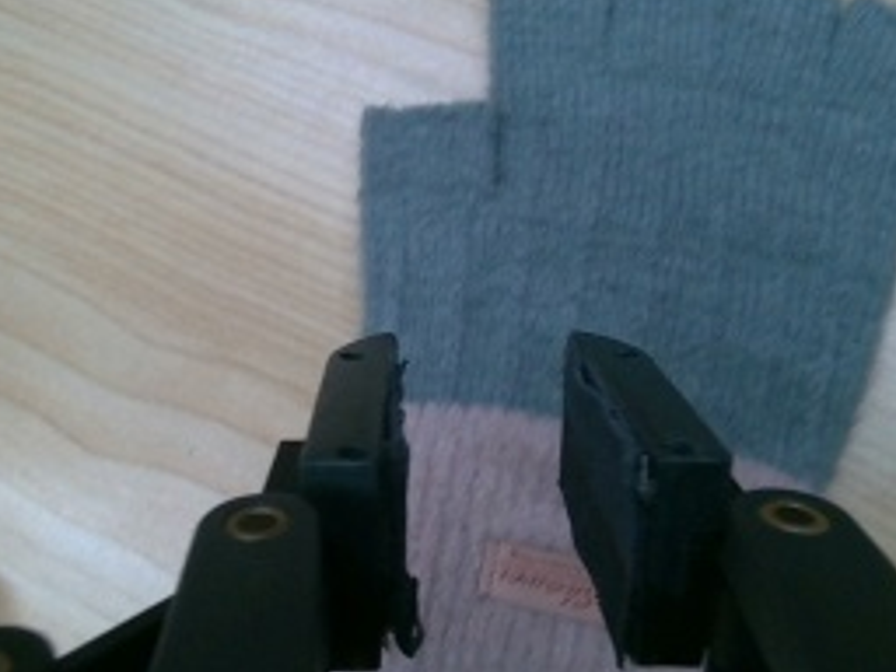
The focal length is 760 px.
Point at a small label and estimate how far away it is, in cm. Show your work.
Location: (537, 579)
Endpoints: (537, 610), (549, 556)
Size in pixels = sqrt((549 - 537)**2 + (610 - 556)**2) = 55 px
True size ~ 1.1 cm
Depth = focal length * true size / size in pixels = 760 * 1.1 / 55 = 15.2 cm
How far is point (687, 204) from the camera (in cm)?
15.6
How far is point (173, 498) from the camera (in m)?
0.164
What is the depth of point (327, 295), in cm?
16.7
